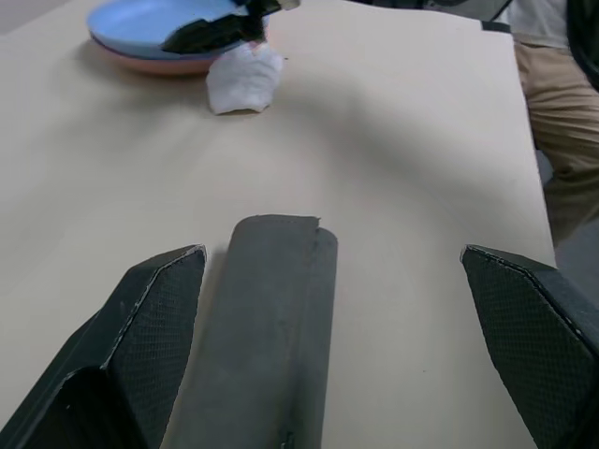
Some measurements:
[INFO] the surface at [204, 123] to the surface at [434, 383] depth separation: 14.9 centimeters
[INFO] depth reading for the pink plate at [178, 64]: 35.9 centimeters
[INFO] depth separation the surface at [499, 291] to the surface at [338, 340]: 12.1 centimeters
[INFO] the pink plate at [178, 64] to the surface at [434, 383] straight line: 34.9 centimeters
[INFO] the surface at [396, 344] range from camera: 20.1 centimeters
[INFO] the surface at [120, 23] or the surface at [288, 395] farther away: The surface at [120, 23]
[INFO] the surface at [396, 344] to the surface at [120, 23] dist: 46.2 centimeters
